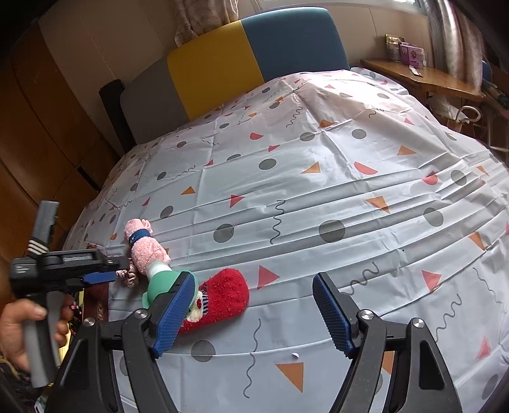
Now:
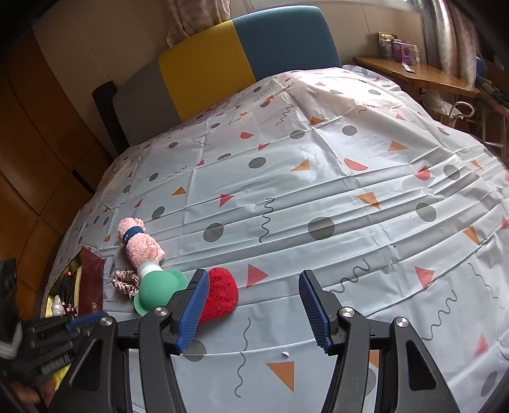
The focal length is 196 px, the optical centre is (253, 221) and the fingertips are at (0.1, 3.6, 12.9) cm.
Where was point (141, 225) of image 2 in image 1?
[148, 227]
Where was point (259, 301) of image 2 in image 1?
[270, 302]
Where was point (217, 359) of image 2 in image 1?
[226, 360]
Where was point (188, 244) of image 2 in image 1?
[198, 244]
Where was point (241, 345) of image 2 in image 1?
[251, 346]
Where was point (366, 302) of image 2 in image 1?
[374, 304]
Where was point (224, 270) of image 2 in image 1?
[235, 271]
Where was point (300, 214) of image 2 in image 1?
[311, 216]
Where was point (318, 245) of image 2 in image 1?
[329, 247]
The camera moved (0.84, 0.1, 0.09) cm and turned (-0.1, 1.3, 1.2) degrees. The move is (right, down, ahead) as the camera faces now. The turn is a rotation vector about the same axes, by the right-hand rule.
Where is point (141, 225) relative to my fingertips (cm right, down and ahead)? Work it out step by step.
Match in image 1: (148, 227)
Lens distortion: too large to triangulate
Estimated depth ≈ 29.7 cm
Right of the camera ≈ -19.0 cm
Down from the camera ≈ 0.6 cm
From the fingertips = (right, down, depth) − fingertips = (-19.0, 0.6, 29.7) − (0.1, 3.6, 12.9) = (-19.1, -3.0, 16.8) cm
Between the fingers? no
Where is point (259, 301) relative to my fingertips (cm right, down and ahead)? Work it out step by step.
Match in image 1: (270, 302)
Lens distortion: small
Without the rotation = (270, 302) rotated by (0.1, -1.3, -1.2) degrees = (267, 301)
Disparity in x = 267 − 259 = 8 px, too small to triangulate
Estimated depth ≈ 18.5 cm
Right of the camera ≈ 0.6 cm
Down from the camera ≈ 8.0 cm
From the fingertips = (right, down, depth) − fingertips = (0.6, 8.0, 18.5) − (0.1, 3.6, 12.9) = (0.5, 4.4, 5.6) cm
Between the fingers? no
